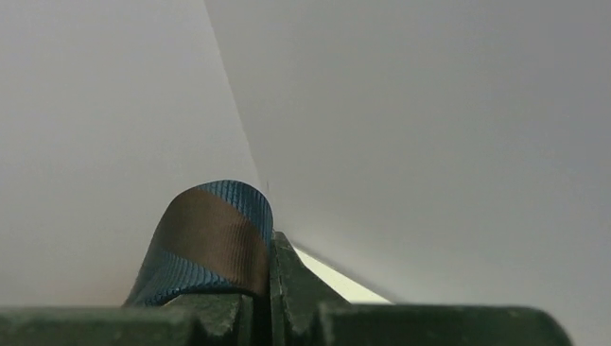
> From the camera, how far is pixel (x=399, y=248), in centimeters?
73.8 cm
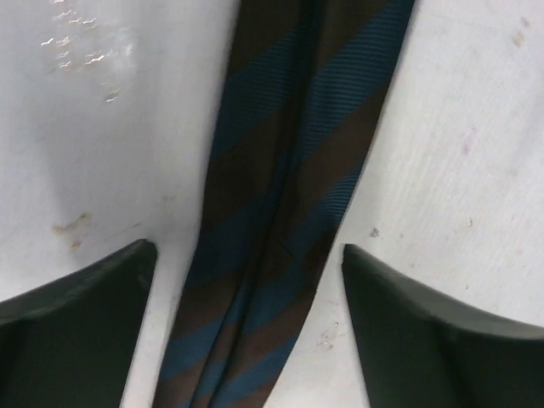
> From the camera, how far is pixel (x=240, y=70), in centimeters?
12.6 cm
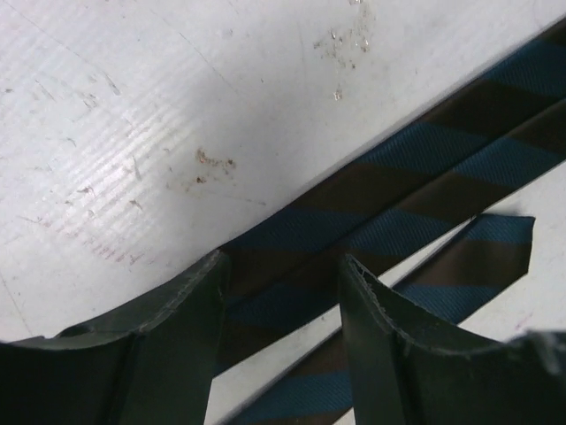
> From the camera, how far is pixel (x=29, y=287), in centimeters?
14.5 cm
